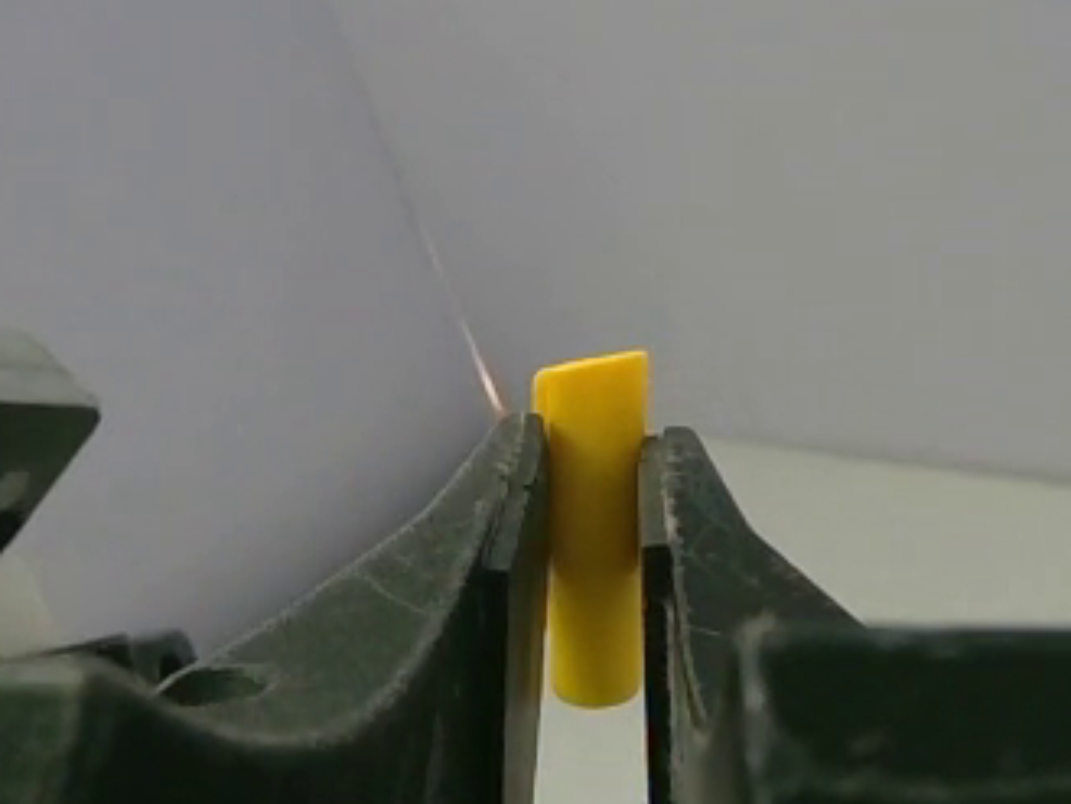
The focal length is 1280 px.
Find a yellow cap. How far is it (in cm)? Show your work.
Pixel: (587, 402)
Edges: (590, 359), (590, 704)
Apparent size = 704 - 359 = 345 px
Physical size: about 4.0 cm
Distance = focal length * physical size / apparent size = 1280 * 4.0 / 345 = 14.8 cm
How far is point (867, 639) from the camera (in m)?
0.035
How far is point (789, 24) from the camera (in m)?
0.669
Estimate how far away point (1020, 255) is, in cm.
65.1
